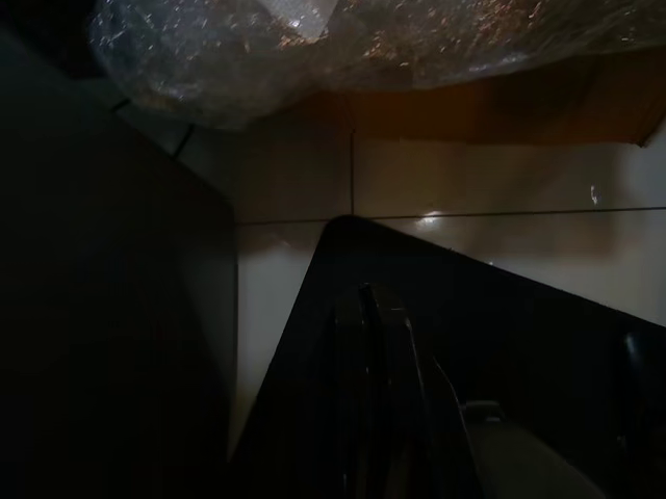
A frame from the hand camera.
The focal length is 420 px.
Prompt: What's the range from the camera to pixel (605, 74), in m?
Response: 0.370

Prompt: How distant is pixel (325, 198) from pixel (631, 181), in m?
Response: 0.451

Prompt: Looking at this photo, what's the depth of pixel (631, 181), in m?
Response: 0.589

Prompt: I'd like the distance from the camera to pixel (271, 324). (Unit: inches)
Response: 25.0

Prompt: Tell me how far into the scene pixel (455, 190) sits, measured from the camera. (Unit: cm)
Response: 62.7

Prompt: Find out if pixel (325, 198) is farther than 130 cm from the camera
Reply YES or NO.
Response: NO

